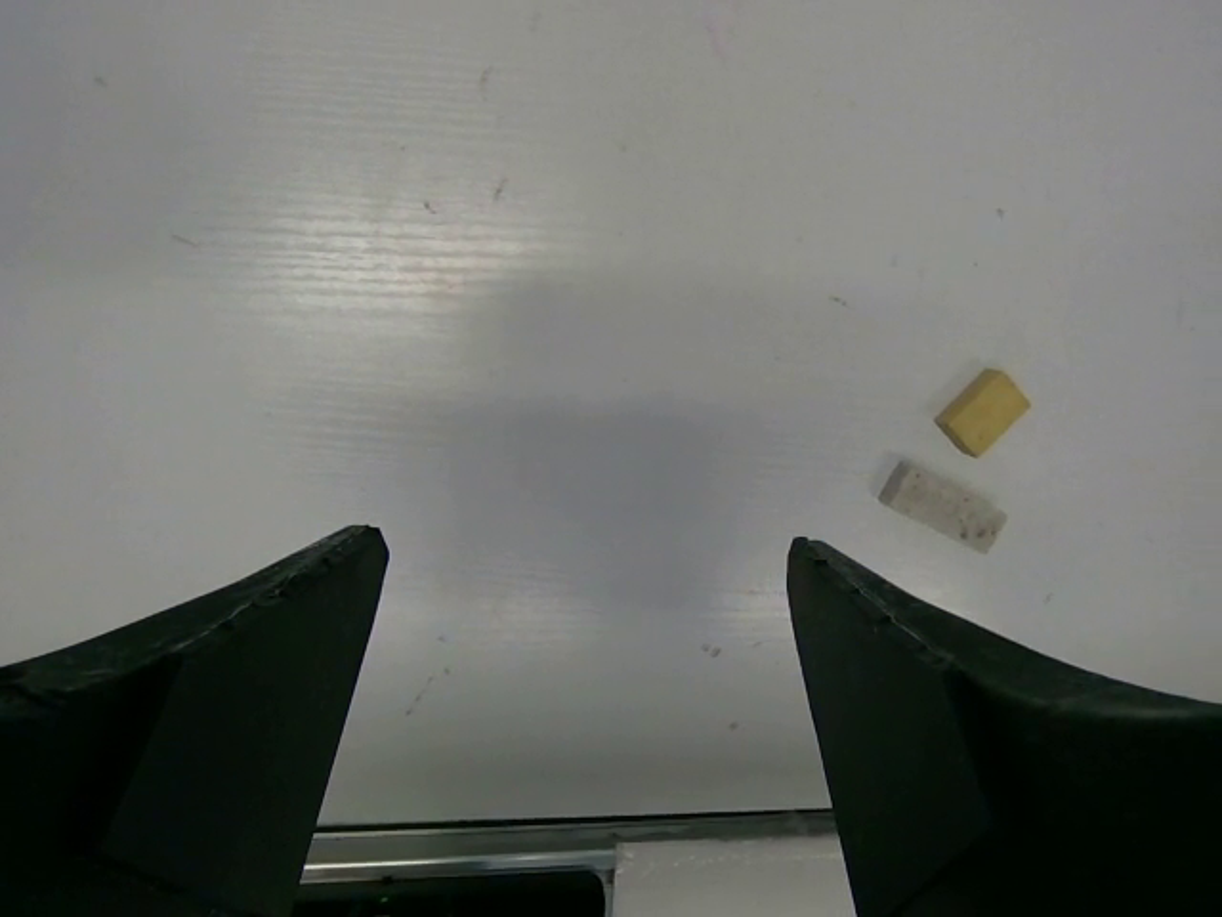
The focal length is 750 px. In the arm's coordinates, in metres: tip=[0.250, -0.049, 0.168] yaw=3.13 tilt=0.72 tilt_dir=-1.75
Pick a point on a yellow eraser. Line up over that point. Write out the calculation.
Yellow eraser: at (990, 402)
Going straight down, the gripper lands at: (541, 440)
Offset right in the picture ≈ 0.188 m
Offset up in the picture ≈ 0.015 m
Picture right, in the arm's axes = (cos(yaw), sin(yaw)) = (cos(3.13), sin(3.13)) = (-1.000, 0.012)
Picture up, in the arm's axes = (-sin(yaw), cos(yaw)) = (-0.012, -1.000)
Move = offset right × picture right + offset up × picture up = 0.188 × (-1.000, 0.012) + 0.015 × (-0.012, -1.000) = (-0.188, -0.013) m
Target = tip + move = (0.250, -0.049) + (-0.188, -0.013) = (0.062, -0.062) m
Length of the move = √((-0.188)² + (-0.013)²) = 0.188 m
Lined up already (within 0.02 m)? 0.188 ≥ 0.02, so no
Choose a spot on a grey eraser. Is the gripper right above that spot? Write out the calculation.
Grey eraser: at (919, 495)
Going straight down, the gripper lands at: (541, 440)
Offset right in the picture ≈ 0.160 m
Offset up in the picture ≈ -0.025 m
Picture right, in the arm's axes = (cos(yaw), sin(yaw)) = (cos(3.13), sin(3.13)) = (-1.000, 0.012)
Picture up, in the arm's axes = (-sin(yaw), cos(yaw)) = (-0.012, -1.000)
Move = offset right × picture right + offset up × picture up = 0.160 × (-1.000, 0.012) + (-0.025) × (-0.012, -1.000) = (-0.160, 0.027) m
Target = tip + move = (0.250, -0.049) + (-0.160, 0.027) = (0.090, -0.022) m
Length of the move = √((-0.160)² + 0.027²) = 0.162 m
Lined up (within 0.02 m)? 0.162 ≥ 0.02, so no
